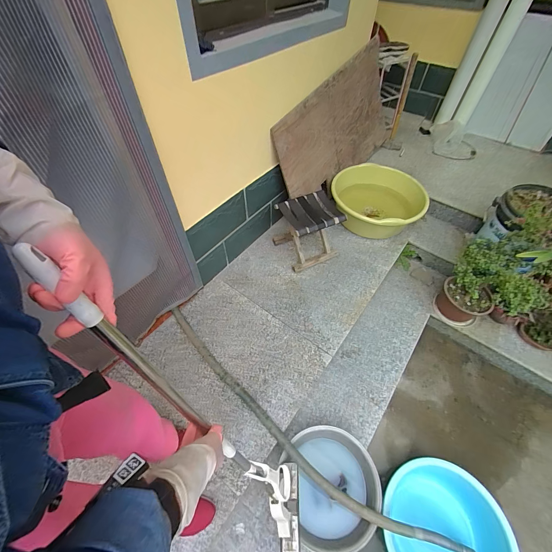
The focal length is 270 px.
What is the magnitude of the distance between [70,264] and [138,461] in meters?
0.277

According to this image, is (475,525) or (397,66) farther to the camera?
(397,66)

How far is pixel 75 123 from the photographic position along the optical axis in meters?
0.768

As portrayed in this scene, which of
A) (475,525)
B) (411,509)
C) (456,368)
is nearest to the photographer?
(475,525)

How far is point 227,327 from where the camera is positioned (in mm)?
1332

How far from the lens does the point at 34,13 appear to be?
614 mm

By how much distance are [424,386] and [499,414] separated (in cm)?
36.4

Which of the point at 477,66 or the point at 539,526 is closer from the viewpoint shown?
the point at 539,526

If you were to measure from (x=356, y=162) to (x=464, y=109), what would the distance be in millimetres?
1183

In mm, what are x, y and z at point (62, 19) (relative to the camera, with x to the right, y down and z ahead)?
(-484, -581, 614)

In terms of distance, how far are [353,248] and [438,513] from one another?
1.275 meters

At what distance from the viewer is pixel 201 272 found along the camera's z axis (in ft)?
4.573

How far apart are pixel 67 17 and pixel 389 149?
204.5cm

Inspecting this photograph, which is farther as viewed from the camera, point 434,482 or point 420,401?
point 420,401

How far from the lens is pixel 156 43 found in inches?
35.03

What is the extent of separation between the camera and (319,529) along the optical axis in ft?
3.197

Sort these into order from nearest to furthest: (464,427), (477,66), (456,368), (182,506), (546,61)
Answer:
(182,506), (464,427), (456,368), (546,61), (477,66)

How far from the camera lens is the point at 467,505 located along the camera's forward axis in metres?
1.070

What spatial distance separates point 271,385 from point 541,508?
4.068ft

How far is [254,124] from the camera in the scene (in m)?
1.203

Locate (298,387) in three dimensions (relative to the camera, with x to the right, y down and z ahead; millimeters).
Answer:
(95, 476, 1174)

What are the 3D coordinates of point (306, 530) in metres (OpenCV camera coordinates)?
(0.108, 0.900, 0.974)

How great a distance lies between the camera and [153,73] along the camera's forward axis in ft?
3.230
